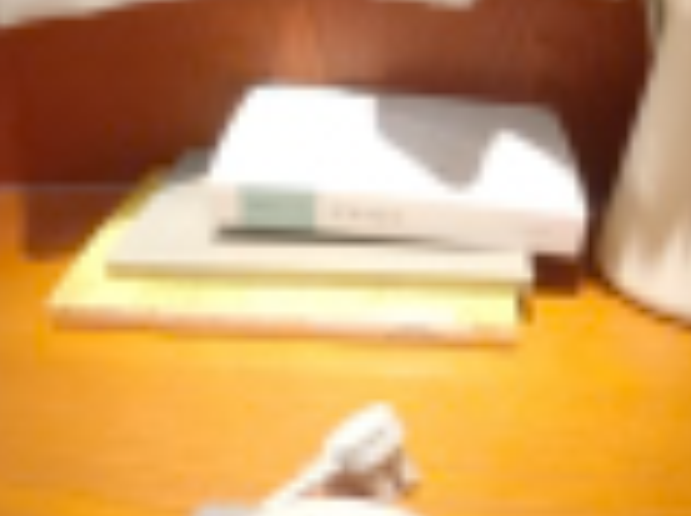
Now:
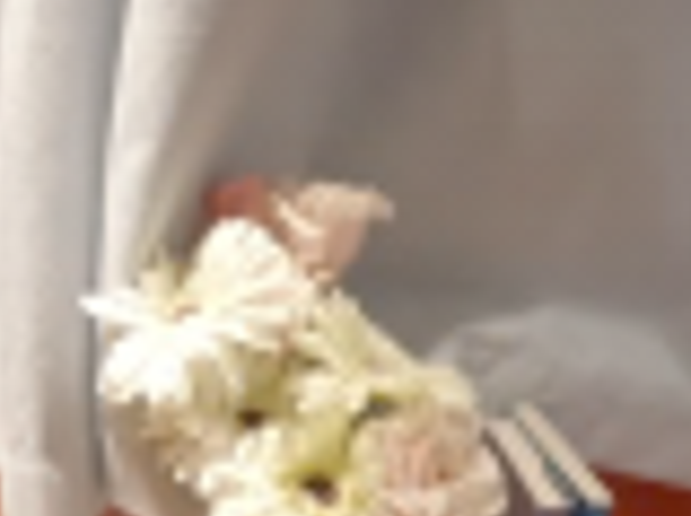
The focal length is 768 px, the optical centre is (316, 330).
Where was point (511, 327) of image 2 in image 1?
out of view
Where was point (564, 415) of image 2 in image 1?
out of view
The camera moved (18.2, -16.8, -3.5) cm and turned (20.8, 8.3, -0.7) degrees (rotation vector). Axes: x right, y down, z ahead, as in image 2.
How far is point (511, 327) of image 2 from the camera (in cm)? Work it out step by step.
Match in image 1: out of view, so can't triangulate
Estimated depth ≈ 56.2 cm
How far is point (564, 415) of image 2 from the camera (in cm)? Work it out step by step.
Match in image 1: out of view, so can't triangulate
Estimated depth ≈ 55.6 cm
